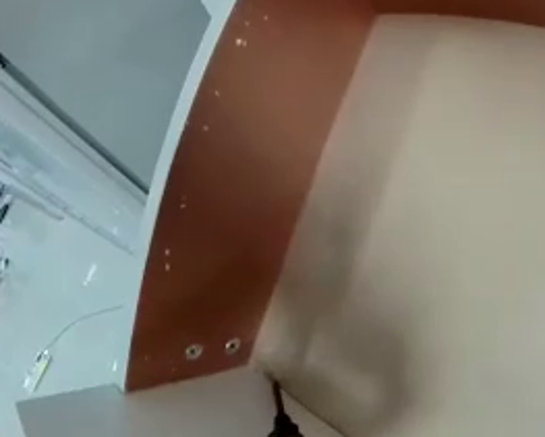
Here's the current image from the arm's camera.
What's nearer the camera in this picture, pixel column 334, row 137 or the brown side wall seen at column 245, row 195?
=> the brown side wall seen at column 245, row 195
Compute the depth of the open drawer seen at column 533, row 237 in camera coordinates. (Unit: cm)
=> around 13.6 cm
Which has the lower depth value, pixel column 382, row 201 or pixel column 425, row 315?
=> pixel column 425, row 315
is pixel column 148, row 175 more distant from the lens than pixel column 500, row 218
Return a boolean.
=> true
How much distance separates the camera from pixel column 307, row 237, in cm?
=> around 21.6 cm
